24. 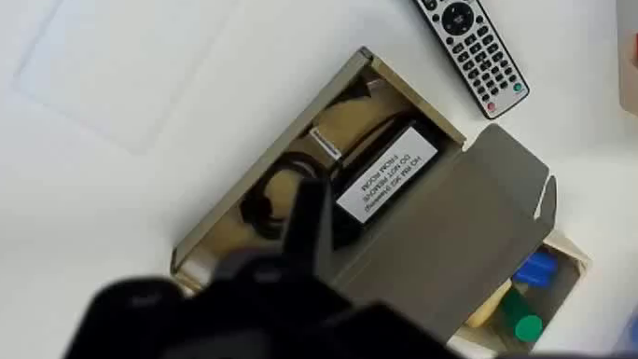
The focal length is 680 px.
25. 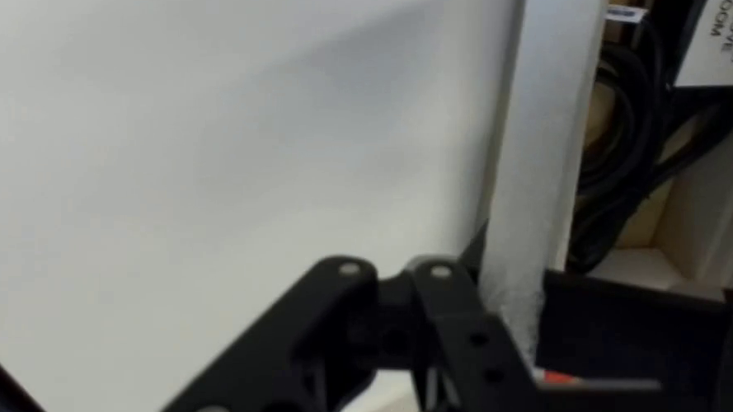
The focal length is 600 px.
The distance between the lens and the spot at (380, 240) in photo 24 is 628 millimeters.
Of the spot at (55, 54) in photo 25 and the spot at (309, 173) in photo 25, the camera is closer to the spot at (55, 54) in photo 25.
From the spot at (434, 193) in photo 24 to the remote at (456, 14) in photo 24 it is 164 millimeters.
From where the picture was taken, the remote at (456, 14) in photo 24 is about 590 millimeters away.
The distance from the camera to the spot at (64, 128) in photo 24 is 594 millimeters.
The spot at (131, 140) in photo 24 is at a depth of 607 millimeters.
